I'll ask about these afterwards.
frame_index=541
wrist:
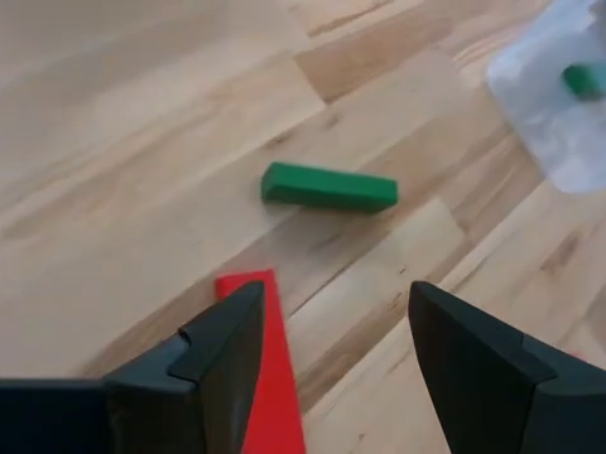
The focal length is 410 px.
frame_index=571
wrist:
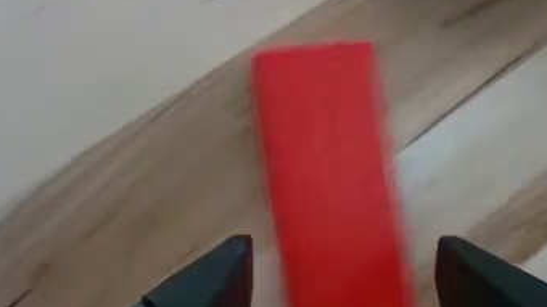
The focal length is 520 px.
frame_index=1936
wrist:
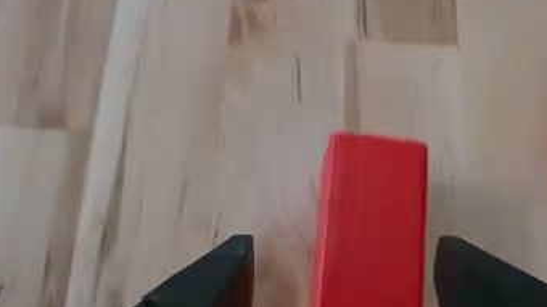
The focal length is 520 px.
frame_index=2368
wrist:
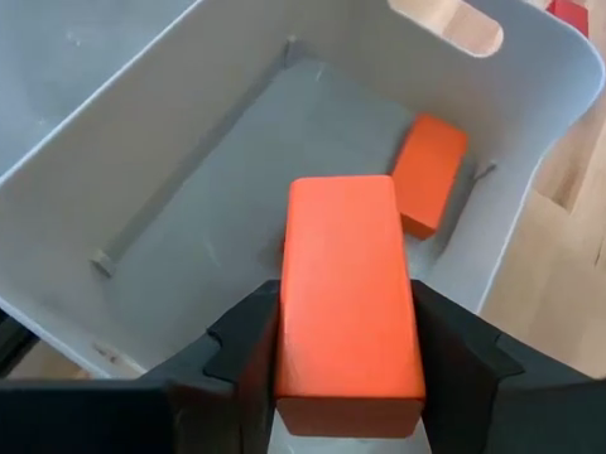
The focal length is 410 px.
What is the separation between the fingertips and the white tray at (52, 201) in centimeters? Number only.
9.2
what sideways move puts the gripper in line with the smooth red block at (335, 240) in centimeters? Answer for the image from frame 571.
0.4 to the left
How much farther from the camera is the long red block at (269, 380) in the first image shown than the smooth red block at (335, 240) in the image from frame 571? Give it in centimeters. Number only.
7.9
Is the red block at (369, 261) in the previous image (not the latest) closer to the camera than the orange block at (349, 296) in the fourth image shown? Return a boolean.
False
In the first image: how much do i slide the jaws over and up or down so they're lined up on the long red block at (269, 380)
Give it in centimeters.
2.8 to the left; 7.8 down
